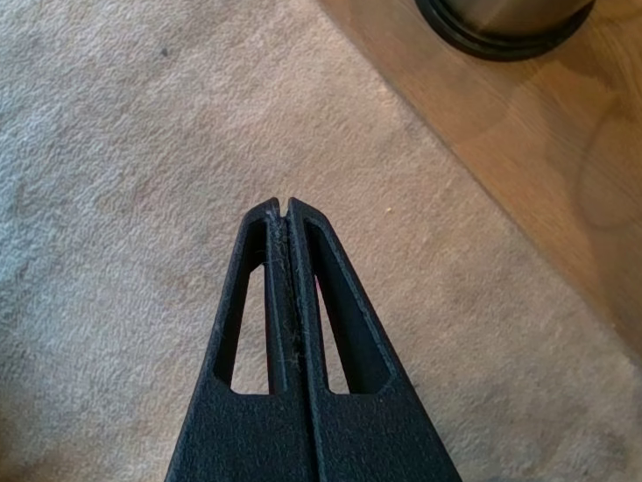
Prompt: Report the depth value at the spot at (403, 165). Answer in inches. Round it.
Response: Around 28 inches.

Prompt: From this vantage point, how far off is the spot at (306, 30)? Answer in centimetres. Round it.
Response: The spot at (306, 30) sits about 71 centimetres away.

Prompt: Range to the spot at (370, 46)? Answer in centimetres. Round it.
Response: Looks like 73 centimetres.

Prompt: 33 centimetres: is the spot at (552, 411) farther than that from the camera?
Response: Yes.

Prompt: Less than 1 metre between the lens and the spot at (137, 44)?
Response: Yes.

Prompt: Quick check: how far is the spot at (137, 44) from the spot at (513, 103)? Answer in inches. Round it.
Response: Approximately 18 inches.

